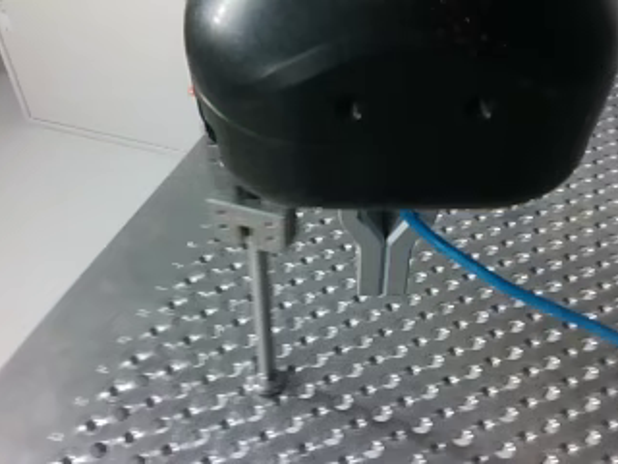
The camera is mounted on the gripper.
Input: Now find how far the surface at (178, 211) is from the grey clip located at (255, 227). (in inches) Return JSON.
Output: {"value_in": 7.8}
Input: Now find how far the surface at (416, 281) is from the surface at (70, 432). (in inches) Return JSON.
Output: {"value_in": 8.1}
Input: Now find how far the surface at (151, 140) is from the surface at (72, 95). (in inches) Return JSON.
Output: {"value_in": 9.0}
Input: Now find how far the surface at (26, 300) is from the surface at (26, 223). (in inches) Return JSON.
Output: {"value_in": 9.7}
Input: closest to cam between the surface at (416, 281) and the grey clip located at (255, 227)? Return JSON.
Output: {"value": "grey clip located at (255, 227)"}
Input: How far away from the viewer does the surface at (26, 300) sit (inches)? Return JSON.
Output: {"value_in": 49.6}
